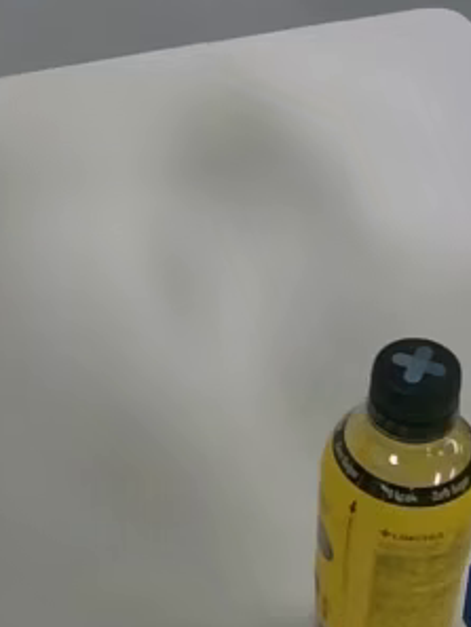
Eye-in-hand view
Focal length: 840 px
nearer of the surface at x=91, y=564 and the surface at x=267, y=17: the surface at x=91, y=564
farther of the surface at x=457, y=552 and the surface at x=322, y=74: the surface at x=322, y=74
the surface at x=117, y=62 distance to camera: 96.2 centimeters
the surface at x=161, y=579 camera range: 45.5 centimeters
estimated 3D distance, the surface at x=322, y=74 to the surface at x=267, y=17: 101.8 centimeters
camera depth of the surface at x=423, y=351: 29.2 centimeters
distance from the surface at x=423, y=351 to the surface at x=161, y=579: 23.7 centimeters
